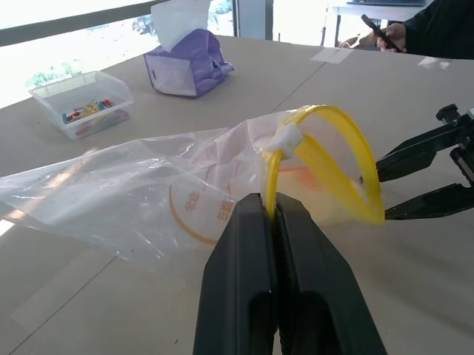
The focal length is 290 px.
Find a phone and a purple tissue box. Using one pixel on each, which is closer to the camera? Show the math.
Phone: pixel (390, 44), depth ≈ 80.3 cm
Purple tissue box: pixel (187, 72), depth ≈ 42.4 cm
Depths: 42.4 < 80.3
Answer: purple tissue box
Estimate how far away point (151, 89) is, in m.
0.498
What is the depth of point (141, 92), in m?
0.487
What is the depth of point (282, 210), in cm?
7.9
